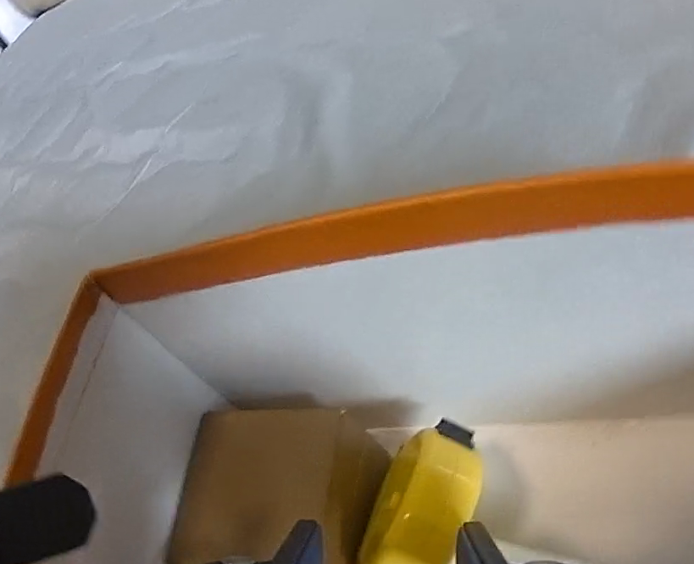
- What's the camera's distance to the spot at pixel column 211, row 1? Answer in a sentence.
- The estimated depth of the spot at pixel column 211, row 1 from the camera is 64.2 cm.
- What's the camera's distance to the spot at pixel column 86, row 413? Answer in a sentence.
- The estimated depth of the spot at pixel column 86, row 413 from the camera is 16.2 cm.
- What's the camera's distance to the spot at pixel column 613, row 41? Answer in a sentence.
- The estimated depth of the spot at pixel column 613, row 41 from the camera is 31.7 cm.
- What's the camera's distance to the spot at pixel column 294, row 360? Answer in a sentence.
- The estimated depth of the spot at pixel column 294, row 360 from the camera is 18.9 cm.
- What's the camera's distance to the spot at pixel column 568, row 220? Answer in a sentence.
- The estimated depth of the spot at pixel column 568, row 220 from the camera is 13.0 cm.
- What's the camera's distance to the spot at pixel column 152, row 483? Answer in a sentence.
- The estimated depth of the spot at pixel column 152, row 483 from the camera is 18.0 cm.
